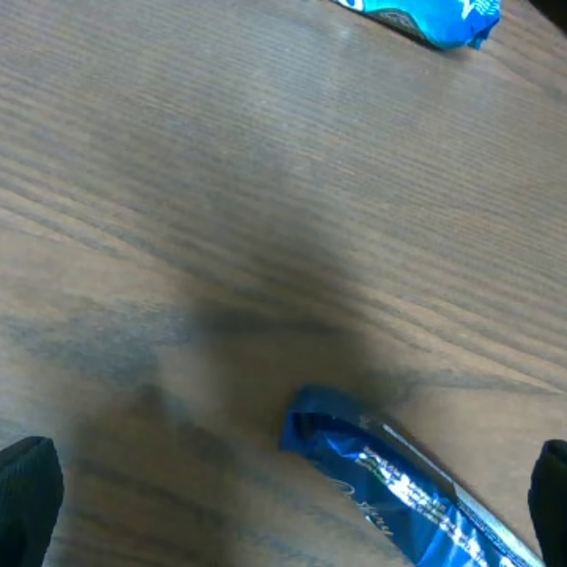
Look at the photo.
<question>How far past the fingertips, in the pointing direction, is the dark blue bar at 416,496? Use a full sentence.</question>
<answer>Moving straight along its axis, the tool tip reaches the level of the dark blue bar at 416,496 after 5.3 centimeters.</answer>
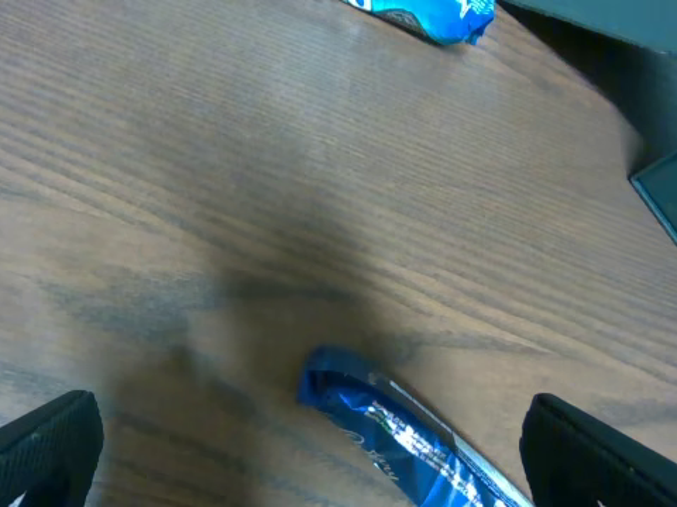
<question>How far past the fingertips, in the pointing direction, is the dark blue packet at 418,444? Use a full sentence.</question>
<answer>Moving straight along its axis, the tool tip reaches the level of the dark blue packet at 418,444 after 5.9 centimeters.</answer>
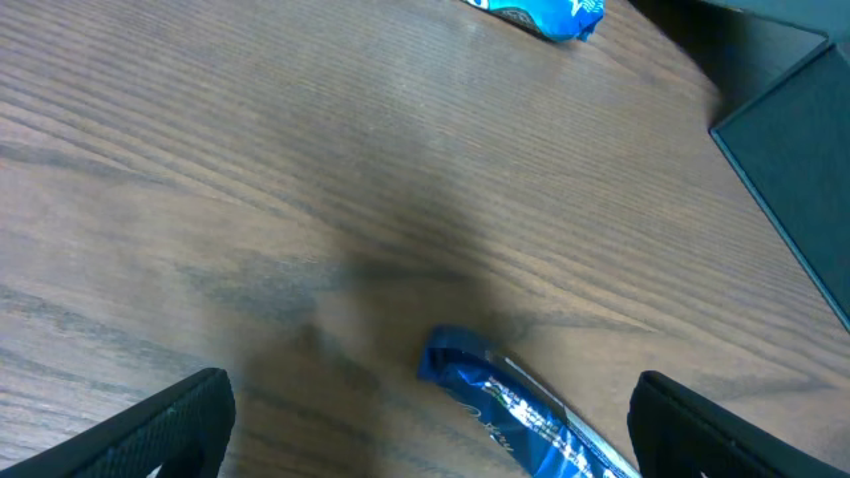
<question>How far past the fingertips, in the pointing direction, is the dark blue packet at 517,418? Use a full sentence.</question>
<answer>Moving straight along its axis, the tool tip reaches the level of the dark blue packet at 517,418 after 5.3 centimeters.</answer>
